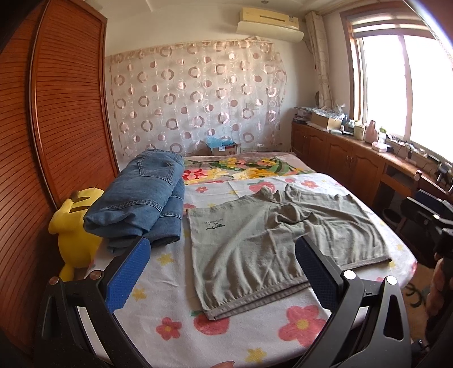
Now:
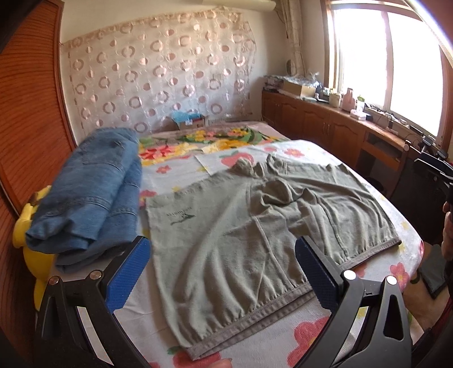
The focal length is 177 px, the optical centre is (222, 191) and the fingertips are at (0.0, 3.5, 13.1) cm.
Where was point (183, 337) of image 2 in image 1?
[205, 303]
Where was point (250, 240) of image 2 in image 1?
[263, 245]
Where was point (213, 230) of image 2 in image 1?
[237, 236]
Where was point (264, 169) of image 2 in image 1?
[281, 196]
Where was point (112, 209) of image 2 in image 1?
[163, 212]
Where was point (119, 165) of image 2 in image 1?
[171, 181]
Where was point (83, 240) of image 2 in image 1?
[139, 230]
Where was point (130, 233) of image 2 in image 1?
[177, 230]
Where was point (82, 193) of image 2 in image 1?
[142, 197]
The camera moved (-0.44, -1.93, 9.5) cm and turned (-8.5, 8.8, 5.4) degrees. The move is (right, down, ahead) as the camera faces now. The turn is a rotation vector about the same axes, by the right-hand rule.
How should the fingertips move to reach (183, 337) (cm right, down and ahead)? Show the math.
In image 1: (205, 303)
Lens distortion: too large to triangulate
Depth by eye ≈ 12.7 cm
Right of the camera ≈ -4.0 cm
Down from the camera ≈ 14.6 cm
From the fingertips = (right, down, depth) - fingertips = (-4.0, 14.6, 12.7) - (0.0, 3.5, 13.1) = (-4.0, 11.1, -0.4) cm
If I closed now, would that point be between the fingertips? no
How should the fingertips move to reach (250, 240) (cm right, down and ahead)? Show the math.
In image 1: (263, 245)
Lens distortion: small
With the camera's turn undone = (263, 245) rotated by (8.5, -8.8, -5.4) degrees = (238, 214)
Shift in y = 214 - 240 = -26 px
Pixels from centre = 214 - 191 = 23 px
Depth = (focal length * move down - pixels from centre * move ahead) / shift = (177 * (-1.93) - 23 * 9.5) / (-26) = (-341.61 - 218.5) / (-26) = -560.11 / (-26) = 21.5 cm
Right of the camera ≈ 3.5 cm
Down from the camera ≈ 6.2 cm
From the fingertips = (right, down, depth) - fingertips = (3.5, 6.2, 21.5) - (0.0, 3.5, 13.1) = (3.5, 2.7, 8.4) cm
If I closed now, would that point be between the fingertips? no
